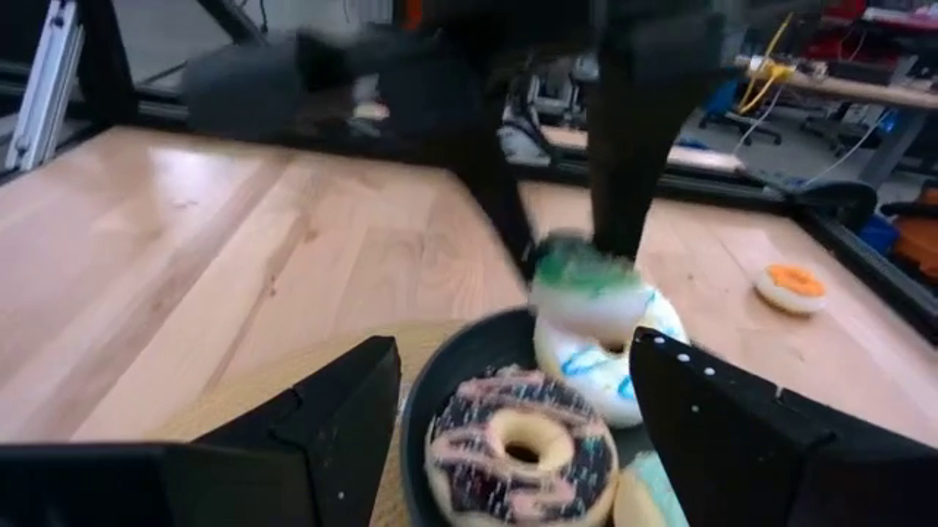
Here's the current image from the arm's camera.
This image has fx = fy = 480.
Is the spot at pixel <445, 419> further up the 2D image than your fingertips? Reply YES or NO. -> NO
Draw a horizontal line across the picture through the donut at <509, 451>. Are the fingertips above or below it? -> above
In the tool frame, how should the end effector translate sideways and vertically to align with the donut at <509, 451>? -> right: 0.005 meters and down: 0.093 meters
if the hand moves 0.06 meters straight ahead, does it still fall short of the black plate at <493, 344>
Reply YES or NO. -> YES
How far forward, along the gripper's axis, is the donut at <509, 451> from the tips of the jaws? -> 0.071 meters
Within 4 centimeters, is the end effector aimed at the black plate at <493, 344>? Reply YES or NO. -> NO
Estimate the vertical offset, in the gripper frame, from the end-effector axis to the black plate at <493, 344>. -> down: 0.075 meters
